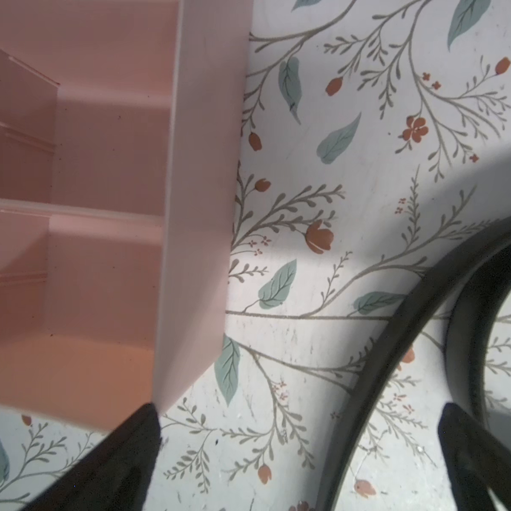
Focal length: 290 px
Work out how far left or right the belt is from the claw. Answer in cm. right: 8.8
What's the distance to the belt from the camera position in cm? Leave out the unit. 13.1
State the up/down offset of the belt from the gripper's pointing line in the gripper frame. Answer in cm. up: 2.7
